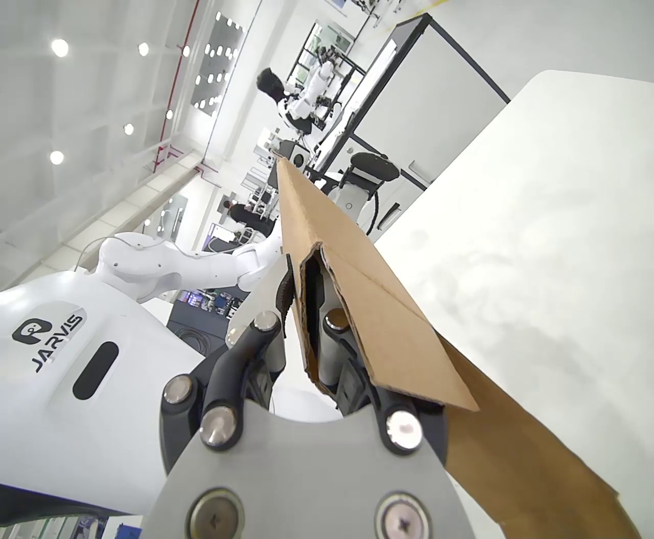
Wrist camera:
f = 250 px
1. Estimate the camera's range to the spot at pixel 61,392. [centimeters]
Its depth is about 23 cm.
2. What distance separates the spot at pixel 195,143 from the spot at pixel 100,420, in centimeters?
About 809 cm, straight-line.
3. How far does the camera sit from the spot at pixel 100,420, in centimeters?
Depth: 25 cm.
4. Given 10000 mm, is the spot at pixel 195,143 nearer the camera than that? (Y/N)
Y
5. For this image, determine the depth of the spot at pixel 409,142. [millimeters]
Its depth is about 812 mm.
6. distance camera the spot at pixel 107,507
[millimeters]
Close to 253 mm.
